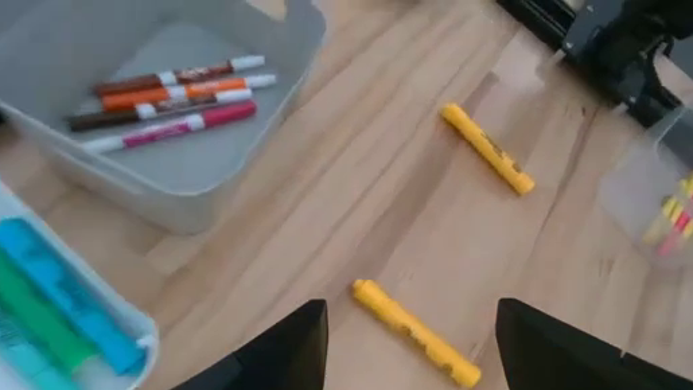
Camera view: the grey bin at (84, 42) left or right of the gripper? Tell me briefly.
To bring the tool in line with the grey bin at (84, 42), nudge it left.
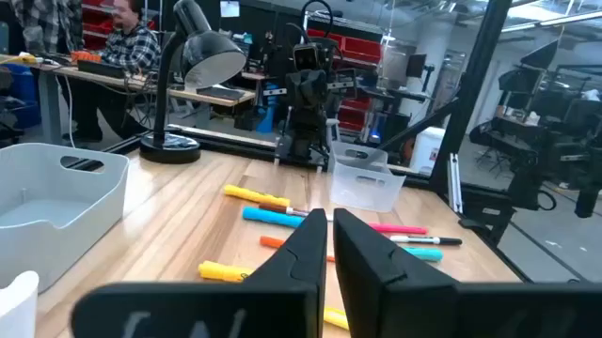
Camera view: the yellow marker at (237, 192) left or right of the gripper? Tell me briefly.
To bring the tool in line with the yellow marker at (237, 192), nudge it left.
